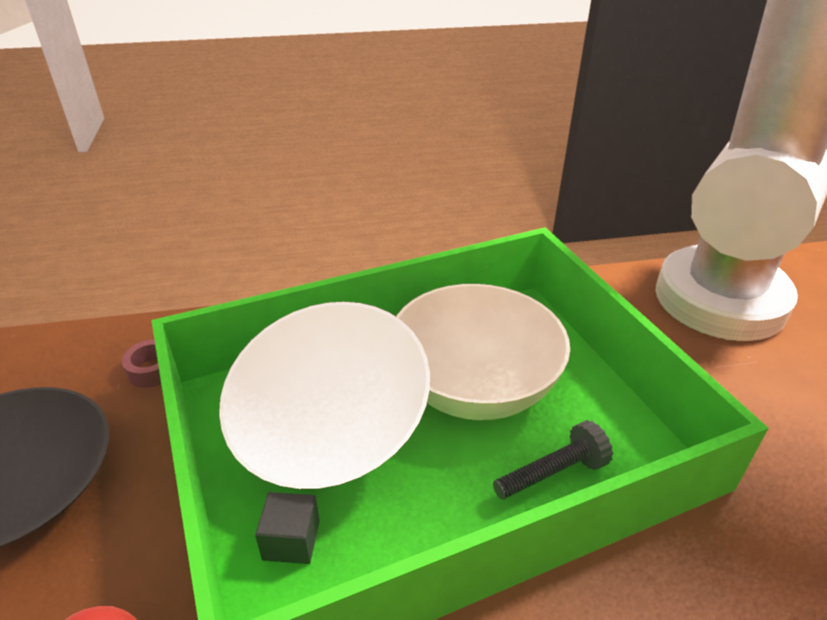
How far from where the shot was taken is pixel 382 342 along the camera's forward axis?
1.755 feet

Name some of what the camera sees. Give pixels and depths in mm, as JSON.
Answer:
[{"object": "bowl", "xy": [487, 349], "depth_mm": 616}]

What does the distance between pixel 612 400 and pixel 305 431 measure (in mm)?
277

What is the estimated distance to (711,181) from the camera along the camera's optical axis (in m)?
0.575

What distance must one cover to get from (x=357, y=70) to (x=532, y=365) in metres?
3.691

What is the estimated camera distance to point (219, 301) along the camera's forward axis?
2086 mm

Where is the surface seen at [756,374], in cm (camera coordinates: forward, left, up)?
(60.6, -33.0, -6.2)

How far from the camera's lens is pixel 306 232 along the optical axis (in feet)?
7.950

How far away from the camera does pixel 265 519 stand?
438 mm

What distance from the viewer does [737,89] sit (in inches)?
82.62

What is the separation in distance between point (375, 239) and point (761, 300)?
1836 mm

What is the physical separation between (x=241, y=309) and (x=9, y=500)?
231 millimetres

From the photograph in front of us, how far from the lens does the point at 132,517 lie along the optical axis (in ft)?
1.582

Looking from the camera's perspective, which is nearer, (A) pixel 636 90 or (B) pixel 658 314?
(B) pixel 658 314

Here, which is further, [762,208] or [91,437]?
[762,208]

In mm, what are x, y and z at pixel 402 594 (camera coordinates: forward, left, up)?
(383, 7, -173)

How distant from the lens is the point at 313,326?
55.0cm

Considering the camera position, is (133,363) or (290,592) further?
(133,363)
